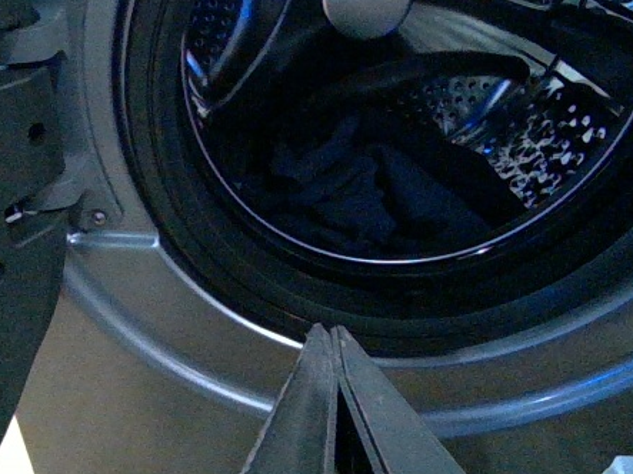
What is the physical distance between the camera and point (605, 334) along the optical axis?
0.44 meters

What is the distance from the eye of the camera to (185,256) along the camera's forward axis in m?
0.39

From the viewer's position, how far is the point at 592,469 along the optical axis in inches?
20.84

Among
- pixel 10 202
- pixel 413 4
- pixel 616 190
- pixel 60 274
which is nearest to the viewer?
pixel 10 202

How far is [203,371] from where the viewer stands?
44.0cm

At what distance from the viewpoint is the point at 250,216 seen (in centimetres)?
47.1

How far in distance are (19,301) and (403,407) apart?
0.948 ft

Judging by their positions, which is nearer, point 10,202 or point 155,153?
point 10,202

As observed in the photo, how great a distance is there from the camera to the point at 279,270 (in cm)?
43.6

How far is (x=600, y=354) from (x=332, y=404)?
1.441ft

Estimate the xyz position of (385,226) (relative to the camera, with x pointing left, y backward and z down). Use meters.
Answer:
(-0.064, -0.546, -0.010)

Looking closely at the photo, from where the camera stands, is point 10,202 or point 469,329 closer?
point 10,202

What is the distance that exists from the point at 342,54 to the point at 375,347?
453 mm

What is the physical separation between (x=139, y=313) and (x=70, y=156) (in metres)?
0.13

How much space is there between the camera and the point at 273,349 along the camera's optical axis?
0.44 meters

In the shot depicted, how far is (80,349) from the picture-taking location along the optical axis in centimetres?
41.2

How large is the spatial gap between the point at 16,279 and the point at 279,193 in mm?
293

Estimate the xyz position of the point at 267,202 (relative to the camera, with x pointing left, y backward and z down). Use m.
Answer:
(0.048, -0.557, -0.034)

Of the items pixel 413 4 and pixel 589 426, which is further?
pixel 413 4

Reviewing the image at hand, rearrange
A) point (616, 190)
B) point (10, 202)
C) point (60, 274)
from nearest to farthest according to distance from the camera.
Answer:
1. point (10, 202)
2. point (60, 274)
3. point (616, 190)

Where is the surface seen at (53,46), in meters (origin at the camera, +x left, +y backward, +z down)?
(0.135, -0.281, -0.098)

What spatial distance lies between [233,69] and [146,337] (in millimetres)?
446

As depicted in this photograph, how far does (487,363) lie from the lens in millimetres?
456
